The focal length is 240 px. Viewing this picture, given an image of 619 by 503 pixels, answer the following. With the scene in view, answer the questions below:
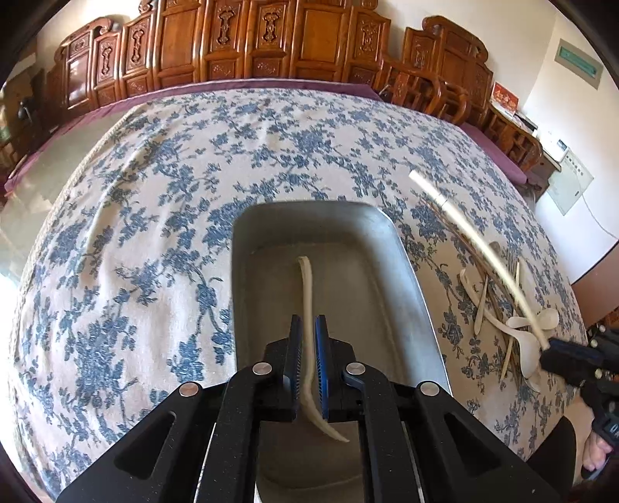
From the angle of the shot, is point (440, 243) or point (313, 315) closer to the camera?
point (313, 315)

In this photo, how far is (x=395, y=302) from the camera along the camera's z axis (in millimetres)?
182

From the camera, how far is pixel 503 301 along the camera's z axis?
22.6cm

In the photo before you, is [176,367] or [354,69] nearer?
[176,367]

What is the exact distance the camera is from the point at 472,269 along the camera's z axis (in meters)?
0.24

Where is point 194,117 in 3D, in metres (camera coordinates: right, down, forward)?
(-0.218, -0.277, 0.352)

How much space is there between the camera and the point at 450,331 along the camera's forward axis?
7.67 inches

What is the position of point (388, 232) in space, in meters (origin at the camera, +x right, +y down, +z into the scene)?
(0.064, -0.025, 0.185)

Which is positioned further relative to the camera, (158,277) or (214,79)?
(214,79)

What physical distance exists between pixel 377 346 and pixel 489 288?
17.9 cm

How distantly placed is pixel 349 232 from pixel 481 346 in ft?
0.61

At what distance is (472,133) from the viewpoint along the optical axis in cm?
91.5

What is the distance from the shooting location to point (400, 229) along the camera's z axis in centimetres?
25.4

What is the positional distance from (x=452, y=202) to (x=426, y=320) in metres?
0.26

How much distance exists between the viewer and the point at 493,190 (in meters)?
0.38

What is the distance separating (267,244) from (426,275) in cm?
16.3

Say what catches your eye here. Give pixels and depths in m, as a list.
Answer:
- grey rectangular metal tray (410, 279): 0.158 m
- white plastic fork (308, 286): 0.191 m

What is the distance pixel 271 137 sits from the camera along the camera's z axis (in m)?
0.33
